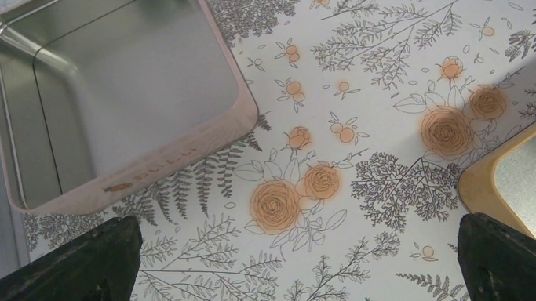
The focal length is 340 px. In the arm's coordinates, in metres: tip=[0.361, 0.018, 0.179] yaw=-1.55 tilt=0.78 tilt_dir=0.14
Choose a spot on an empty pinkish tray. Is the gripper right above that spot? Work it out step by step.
Empty pinkish tray: pixel (215, 129)
Going straight down, the gripper lands at: (325, 233)
Offset right in the image: about -0.076 m
Offset up in the image: about 0.073 m
Image right, in the arm's axes = (cos(yaw), sin(yaw)) = (cos(-1.55), sin(-1.55)) = (0.021, -1.000)
Image up, in the arm's axes = (-sin(yaw), cos(yaw)) = (1.000, 0.021)
Move = offset right * image right + offset up * image up = -0.076 * (0.021, -1.000) + 0.073 * (1.000, 0.021) = (0.071, 0.078) m
Target = tip + move = (0.361, 0.018) + (0.071, 0.078) = (0.432, 0.096) m
Length of the move = sqrt(0.071^2 + 0.078^2) = 0.105 m
Lined up (within 0.02 m)? 0.105 >= 0.02, so no
